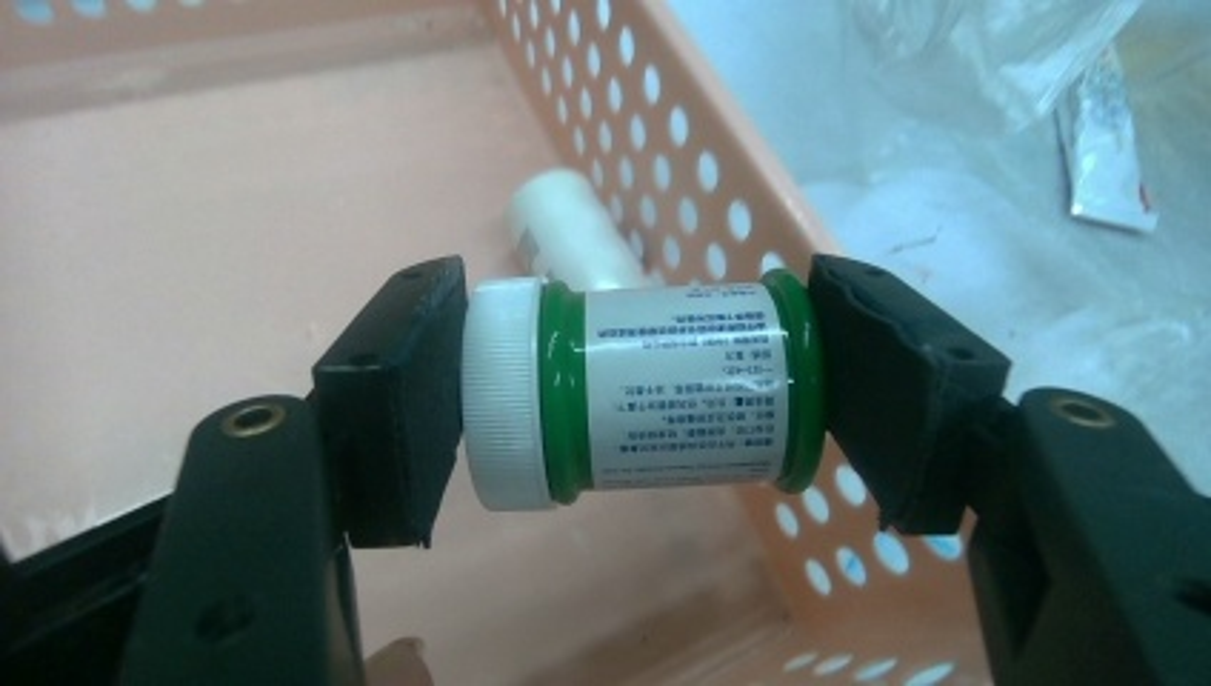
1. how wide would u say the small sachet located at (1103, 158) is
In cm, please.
about 3.0 centimetres
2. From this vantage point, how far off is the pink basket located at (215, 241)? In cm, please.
about 19.5 centimetres
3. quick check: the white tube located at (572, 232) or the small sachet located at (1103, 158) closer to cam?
the white tube
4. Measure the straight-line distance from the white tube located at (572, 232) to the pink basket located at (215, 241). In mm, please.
about 115 millimetres
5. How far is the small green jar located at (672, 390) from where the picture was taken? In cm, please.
about 8.9 centimetres
